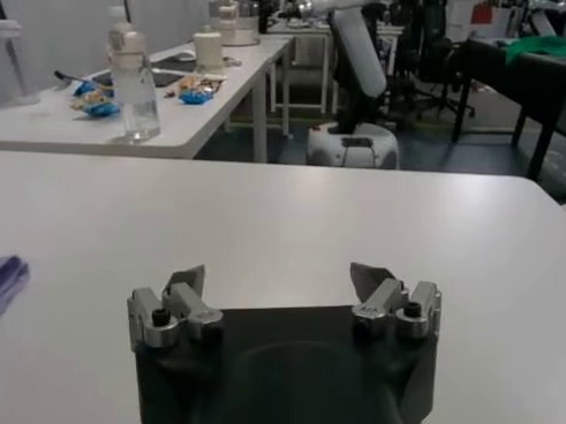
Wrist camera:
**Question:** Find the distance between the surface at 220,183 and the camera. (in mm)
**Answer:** Approximately 578 mm

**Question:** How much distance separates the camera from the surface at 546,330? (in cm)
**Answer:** Approximately 33.0 cm

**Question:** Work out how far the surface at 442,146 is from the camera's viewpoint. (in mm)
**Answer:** Approximately 2948 mm

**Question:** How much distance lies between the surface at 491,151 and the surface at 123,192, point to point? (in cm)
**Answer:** Approximately 296.7 cm

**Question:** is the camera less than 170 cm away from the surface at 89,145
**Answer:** Yes

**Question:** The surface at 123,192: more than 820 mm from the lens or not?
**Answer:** No

